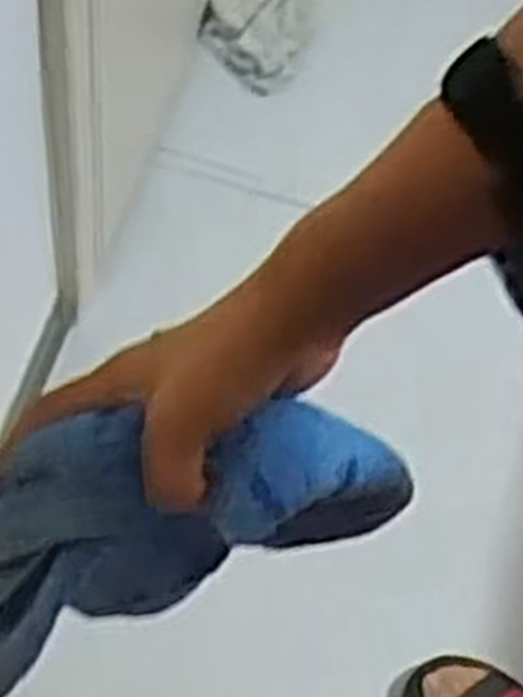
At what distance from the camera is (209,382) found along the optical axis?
45.2 cm

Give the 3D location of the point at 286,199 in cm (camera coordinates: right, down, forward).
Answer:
(2.4, -14.4, 128.5)

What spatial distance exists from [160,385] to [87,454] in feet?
0.13

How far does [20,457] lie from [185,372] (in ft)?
0.24

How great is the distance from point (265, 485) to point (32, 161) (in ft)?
2.60

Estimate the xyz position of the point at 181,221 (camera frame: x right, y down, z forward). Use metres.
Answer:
(-0.076, -0.121, 1.257)

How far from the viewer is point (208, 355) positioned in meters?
0.45

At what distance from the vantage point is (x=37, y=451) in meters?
0.47

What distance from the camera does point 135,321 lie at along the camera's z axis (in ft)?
4.20

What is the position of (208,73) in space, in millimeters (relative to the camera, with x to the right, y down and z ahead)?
(-52, -263, 1269)

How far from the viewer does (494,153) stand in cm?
42.2

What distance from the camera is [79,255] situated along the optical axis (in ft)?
3.96

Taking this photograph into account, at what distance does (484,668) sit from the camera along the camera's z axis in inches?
41.71

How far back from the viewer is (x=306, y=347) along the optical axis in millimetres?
462

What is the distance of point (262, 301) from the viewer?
1.469ft
